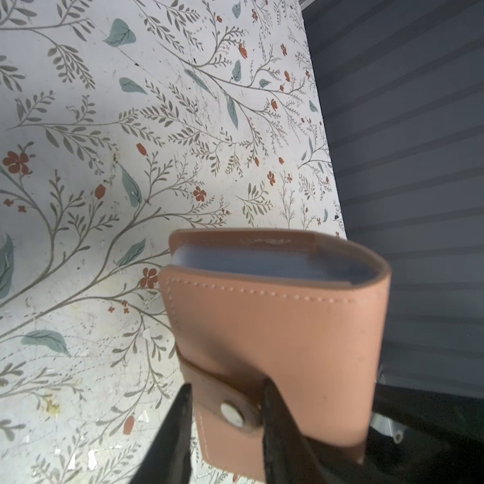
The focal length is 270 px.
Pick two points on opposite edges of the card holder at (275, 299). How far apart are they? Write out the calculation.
Actual size ≈ 6.5 cm
Opposite edges: (177, 351), (378, 359)
Apparent size = √((378 - 177)² + (359 - 351)²) = 201 px
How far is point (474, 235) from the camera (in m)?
0.43
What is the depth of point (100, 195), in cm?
19.1
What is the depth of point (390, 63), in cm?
46.4
